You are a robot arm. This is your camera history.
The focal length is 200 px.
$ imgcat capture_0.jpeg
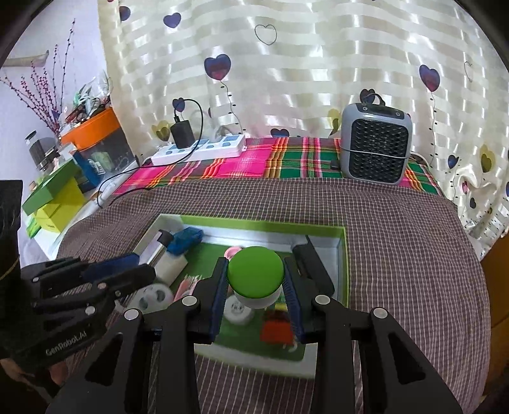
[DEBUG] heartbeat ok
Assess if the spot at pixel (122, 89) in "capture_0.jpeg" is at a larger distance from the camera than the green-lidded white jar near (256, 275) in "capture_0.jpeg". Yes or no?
yes
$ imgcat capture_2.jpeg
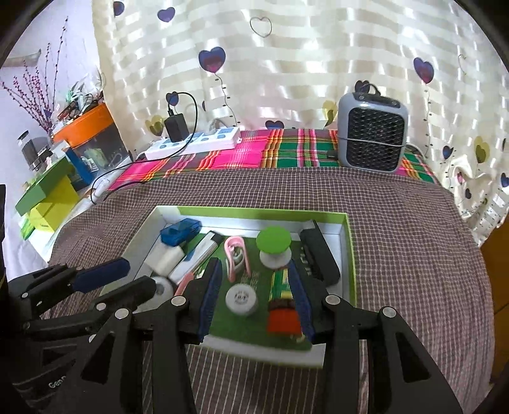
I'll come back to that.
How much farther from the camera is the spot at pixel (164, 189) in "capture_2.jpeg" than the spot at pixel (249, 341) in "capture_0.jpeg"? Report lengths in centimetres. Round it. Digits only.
17
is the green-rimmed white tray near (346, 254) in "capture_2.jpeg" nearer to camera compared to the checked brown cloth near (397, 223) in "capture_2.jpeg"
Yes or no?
yes
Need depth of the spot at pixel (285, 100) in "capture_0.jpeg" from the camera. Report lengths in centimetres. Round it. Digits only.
38
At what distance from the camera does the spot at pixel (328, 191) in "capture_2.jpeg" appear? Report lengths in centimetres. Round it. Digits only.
26
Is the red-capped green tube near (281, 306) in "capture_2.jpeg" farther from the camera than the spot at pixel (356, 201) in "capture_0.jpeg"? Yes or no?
no
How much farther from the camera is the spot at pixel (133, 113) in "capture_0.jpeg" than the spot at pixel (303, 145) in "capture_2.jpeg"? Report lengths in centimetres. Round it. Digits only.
8
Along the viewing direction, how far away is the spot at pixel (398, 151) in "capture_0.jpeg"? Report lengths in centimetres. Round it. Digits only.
22
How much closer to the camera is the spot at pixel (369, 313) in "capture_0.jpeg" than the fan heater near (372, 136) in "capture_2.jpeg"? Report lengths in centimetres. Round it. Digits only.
17
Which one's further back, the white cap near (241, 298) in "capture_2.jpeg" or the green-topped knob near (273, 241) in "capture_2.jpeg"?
green-topped knob
